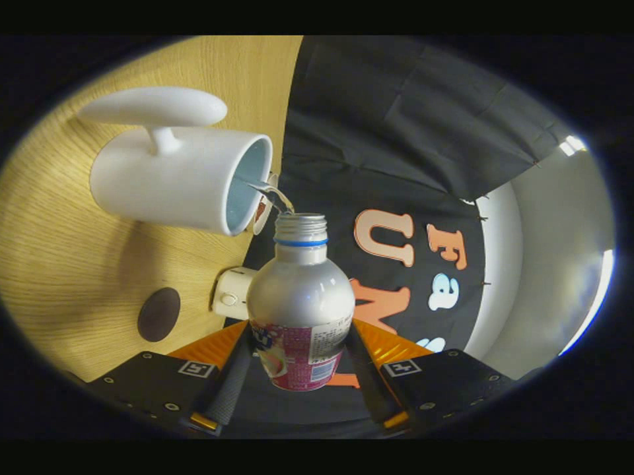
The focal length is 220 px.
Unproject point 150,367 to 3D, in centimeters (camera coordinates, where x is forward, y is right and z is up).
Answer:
(5.3, -6.8, -6.2)

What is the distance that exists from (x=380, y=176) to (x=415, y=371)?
37.52 inches

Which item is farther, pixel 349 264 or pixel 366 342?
pixel 349 264

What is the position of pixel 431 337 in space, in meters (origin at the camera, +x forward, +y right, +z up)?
(0.752, 0.515, -0.486)

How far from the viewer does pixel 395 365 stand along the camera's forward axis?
0.074 m

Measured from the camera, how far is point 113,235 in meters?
0.106

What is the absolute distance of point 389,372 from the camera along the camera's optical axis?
0.069 m

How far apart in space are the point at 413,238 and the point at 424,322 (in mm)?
413

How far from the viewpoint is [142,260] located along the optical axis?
154 mm

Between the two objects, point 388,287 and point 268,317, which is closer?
point 268,317

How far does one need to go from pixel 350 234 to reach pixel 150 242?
2.442 ft

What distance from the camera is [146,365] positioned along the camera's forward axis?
0.175ft

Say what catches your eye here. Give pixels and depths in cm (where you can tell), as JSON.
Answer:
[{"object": "silver bottle", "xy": [300, 300], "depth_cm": 9.9}, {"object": "white cup", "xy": [176, 178]}, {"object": "dark round coaster", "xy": [158, 314], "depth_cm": 19.7}, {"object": "wooden table", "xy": [64, 264]}]

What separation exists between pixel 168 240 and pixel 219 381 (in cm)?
19.3

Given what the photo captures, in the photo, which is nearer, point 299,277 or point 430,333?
point 299,277

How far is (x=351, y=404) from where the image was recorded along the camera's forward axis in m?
0.594

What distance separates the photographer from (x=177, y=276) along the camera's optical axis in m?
0.240

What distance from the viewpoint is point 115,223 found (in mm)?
106
